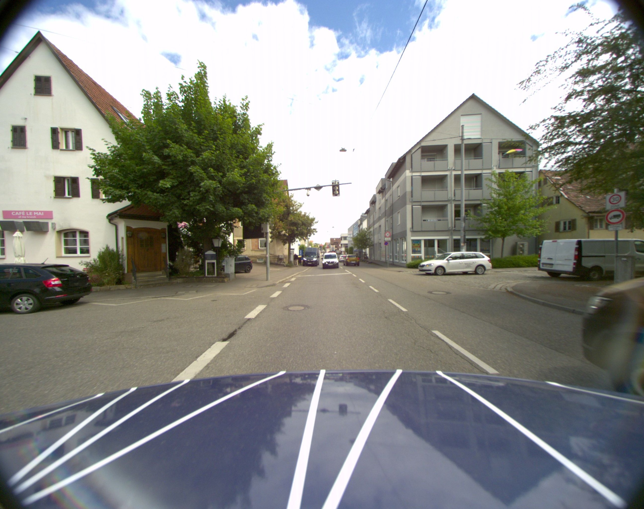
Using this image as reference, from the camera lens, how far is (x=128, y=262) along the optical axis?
1149cm

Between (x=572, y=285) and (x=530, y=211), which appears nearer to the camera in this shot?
(x=572, y=285)

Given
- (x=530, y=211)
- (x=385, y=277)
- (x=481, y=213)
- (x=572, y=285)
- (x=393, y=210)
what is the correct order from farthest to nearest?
(x=393, y=210) > (x=481, y=213) > (x=530, y=211) > (x=385, y=277) > (x=572, y=285)

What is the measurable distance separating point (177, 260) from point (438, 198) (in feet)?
72.3

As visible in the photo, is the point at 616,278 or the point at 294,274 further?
the point at 294,274

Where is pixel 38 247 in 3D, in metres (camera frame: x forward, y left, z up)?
(11.69, 14.74, 0.51)

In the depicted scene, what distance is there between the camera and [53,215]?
1170cm

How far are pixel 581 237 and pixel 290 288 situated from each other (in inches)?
918

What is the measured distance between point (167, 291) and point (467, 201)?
24787 millimetres

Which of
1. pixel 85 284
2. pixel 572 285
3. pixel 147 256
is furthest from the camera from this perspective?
pixel 147 256

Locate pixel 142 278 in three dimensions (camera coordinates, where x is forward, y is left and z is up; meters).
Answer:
(11.61, 9.27, -1.13)

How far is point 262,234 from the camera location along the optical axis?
13396 millimetres

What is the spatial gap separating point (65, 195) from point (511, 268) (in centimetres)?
2934

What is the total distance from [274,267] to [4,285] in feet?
67.4

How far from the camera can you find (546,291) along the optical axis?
839cm

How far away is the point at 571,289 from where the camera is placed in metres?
8.90

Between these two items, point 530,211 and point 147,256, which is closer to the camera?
point 147,256

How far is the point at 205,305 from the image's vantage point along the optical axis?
26.4 ft

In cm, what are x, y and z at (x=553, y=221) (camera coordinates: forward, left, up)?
(2026, -2065, 322)

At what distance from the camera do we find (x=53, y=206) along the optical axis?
1167cm

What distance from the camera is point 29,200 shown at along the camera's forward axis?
1154 cm

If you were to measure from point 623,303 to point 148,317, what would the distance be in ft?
43.2

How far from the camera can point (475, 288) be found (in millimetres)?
9743
